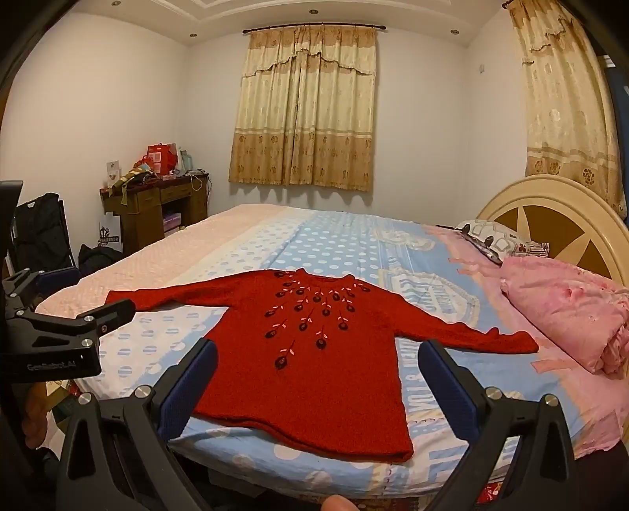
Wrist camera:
Prompt: From the camera, how far is point (255, 228)?
Response: Approx. 1112 millimetres

Prompt: Where along the depth axis is point (267, 68), counting from the camera?
Response: Approx. 1840 millimetres

Prompt: Which is farther out, point (161, 195) or point (270, 256)?
Response: Point (161, 195)

Prompt: Less than 700 millimetres from the camera: is that where point (348, 387) is? Return a boolean.
Response: True

Prompt: What's the depth of point (227, 256) in this frame?
Response: Approx. 802 millimetres

